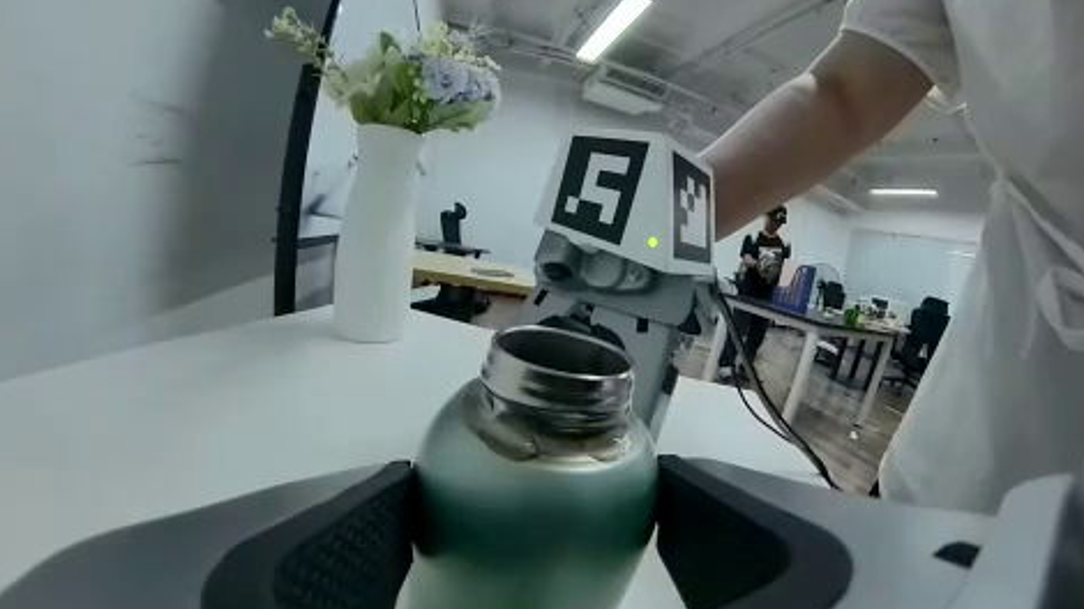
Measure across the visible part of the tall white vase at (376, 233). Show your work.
True size ≈ 7.9 cm
Edge pixels: (343, 231), (414, 237)
Size in the image = √((414 − 343)² + (237 − 231)²) = 71 px
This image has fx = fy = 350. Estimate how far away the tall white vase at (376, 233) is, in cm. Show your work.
Distance from the camera = focal length × true size ÷ size in the image = 350 × 7.9 ÷ 71 = 38.9 cm
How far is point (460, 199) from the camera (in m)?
4.331
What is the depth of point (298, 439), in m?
0.192
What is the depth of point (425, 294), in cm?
202.3
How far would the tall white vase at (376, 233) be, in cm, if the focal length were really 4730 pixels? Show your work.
Distance from the camera = focal length × true size ÷ size in the image = 4730 × 7.9 ÷ 71 = 526.3 cm
